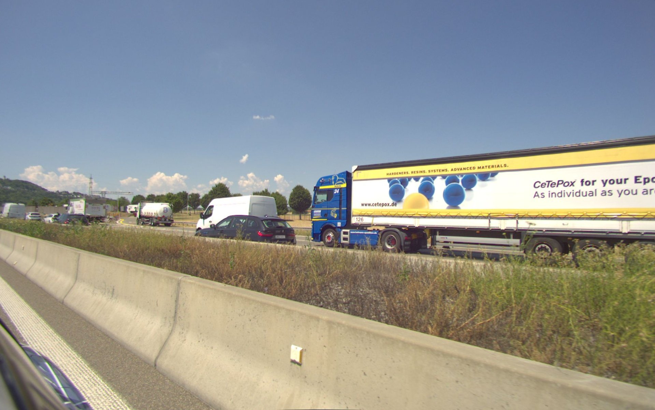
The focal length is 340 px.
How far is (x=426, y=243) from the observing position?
1459 centimetres

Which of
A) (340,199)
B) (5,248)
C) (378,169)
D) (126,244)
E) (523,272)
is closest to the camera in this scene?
(126,244)

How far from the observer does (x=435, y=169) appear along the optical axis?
1402 cm

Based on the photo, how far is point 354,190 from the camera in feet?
54.4

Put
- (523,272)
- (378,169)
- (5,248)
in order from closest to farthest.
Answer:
(523,272) < (5,248) < (378,169)

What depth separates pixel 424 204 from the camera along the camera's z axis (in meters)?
14.2

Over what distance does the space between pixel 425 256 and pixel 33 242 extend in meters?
12.6

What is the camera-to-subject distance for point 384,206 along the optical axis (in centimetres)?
1547

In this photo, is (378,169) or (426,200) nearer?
(426,200)

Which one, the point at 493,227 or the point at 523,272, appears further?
the point at 493,227

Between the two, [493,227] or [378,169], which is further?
[378,169]

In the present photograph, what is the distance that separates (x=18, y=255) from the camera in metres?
9.34

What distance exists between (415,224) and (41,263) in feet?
40.1

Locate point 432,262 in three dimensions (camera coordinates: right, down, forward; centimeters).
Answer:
(379, 196, 1173)

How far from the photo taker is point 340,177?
57.2 feet

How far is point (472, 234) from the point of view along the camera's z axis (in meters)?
13.2

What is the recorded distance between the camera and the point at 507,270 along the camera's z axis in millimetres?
10041

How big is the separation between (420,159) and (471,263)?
4.65 m

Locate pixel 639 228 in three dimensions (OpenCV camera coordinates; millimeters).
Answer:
(9200, 704, 9866)

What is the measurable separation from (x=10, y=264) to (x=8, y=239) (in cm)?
246

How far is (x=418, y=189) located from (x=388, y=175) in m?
1.61

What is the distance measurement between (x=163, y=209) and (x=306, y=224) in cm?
4349

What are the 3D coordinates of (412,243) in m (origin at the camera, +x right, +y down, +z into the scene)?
(3.94, 1.65, 14.81)
